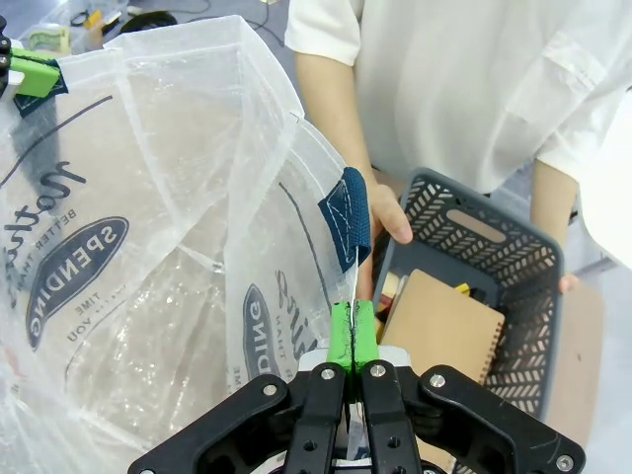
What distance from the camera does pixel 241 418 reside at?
0.299 ft

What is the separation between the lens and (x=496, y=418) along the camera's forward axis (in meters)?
0.083

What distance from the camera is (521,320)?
1.579 feet

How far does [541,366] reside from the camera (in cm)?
40.4

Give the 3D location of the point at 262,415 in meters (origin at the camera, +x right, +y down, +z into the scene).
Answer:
(-0.017, 0.049, 0.095)

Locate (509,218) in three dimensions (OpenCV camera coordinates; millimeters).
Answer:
(268, -36, 463)

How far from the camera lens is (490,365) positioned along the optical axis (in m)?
0.473

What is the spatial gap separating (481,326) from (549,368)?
0.119 meters

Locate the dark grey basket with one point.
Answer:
[513, 257]

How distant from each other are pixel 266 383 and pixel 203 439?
2.8cm

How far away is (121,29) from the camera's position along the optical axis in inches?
42.85

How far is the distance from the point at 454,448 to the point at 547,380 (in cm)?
39.7

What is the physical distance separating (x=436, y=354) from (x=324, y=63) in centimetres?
44.1

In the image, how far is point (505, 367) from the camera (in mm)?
457

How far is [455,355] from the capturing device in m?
0.437

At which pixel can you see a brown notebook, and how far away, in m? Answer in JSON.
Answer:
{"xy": [439, 327], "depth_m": 0.444}
